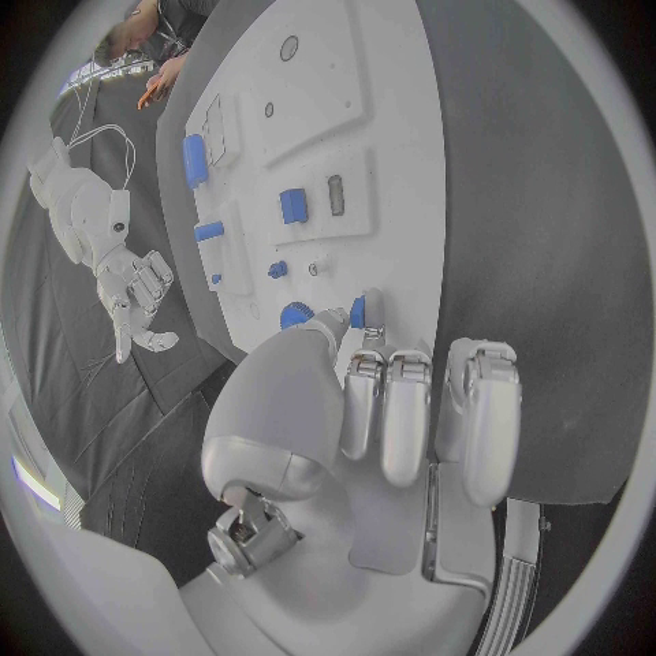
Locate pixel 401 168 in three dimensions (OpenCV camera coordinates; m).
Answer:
(0.049, -0.089, 0.104)

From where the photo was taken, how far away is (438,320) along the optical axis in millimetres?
136

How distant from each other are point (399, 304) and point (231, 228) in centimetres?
21.6

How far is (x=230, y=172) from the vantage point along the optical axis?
7.50 inches

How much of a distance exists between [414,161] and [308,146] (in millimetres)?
89

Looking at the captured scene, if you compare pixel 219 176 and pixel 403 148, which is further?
pixel 219 176

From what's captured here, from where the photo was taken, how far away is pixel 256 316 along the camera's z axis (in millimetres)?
279

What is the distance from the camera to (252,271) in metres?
0.241

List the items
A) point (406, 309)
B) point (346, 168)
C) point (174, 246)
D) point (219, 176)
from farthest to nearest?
point (174, 246), point (219, 176), point (406, 309), point (346, 168)

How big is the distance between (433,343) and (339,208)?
0.382 ft

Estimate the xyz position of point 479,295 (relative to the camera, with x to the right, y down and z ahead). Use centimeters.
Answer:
(11.1, -2.0, 11.0)

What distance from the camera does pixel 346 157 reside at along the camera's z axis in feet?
0.369

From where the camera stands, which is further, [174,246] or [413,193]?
[174,246]

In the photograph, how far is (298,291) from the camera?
0.677 ft

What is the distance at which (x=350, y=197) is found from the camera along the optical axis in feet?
0.407

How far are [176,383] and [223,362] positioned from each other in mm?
379

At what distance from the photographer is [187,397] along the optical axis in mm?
1022

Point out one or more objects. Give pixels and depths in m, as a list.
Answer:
- gear [294, 316]: 0.202 m
